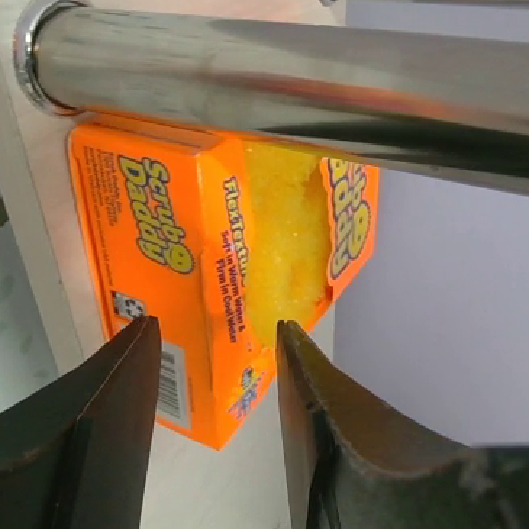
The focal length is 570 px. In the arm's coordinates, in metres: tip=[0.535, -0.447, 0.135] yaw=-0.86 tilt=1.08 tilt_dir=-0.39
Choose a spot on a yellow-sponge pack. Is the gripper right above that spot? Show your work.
Yellow-sponge pack: at (219, 234)
Where the gripper would land: (156, 310)
Error right in the picture: about 0.006 m
Error up in the picture: about 0.025 m
Picture right, in the arm's axes = (cos(yaw), sin(yaw)) = (cos(-0.86), sin(-0.86)) = (0.652, -0.758)
Picture up, in the arm's axes = (-sin(yaw), cos(yaw)) = (0.758, 0.652)
Move = error right * picture right + error up * picture up = 0.006 * (0.652, -0.758) + 0.025 * (0.758, 0.652) = (0.023, 0.012) m
Goal = tip + move = (0.535, -0.447) + (0.023, 0.012) = (0.558, -0.435) m
Length of the move = sqrt(0.023^2 + 0.012^2) = 0.026 m
Lined up (within 0.02 m)? 0.026 >= 0.02, so no
